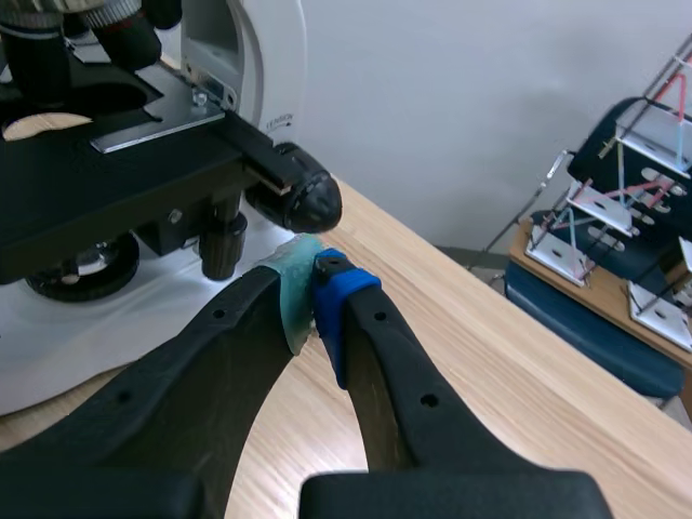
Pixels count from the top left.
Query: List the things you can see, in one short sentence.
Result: A microscope, a black gripper with teal and blue tips, a light wooden tabletop, a dark blue chair and a structure of rods and white plates.
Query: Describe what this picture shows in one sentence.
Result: A black gripper reaches toward the knobs of a white and black microscope on a light wooden table, with a dark blue chair and a structure of rods and white plates in the background.
Query: Is pixel (241, 68) located more distant from the camera compared to the black knob @ (306, 199)? True or false?
Result: False.
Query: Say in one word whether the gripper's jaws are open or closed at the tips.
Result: Closed
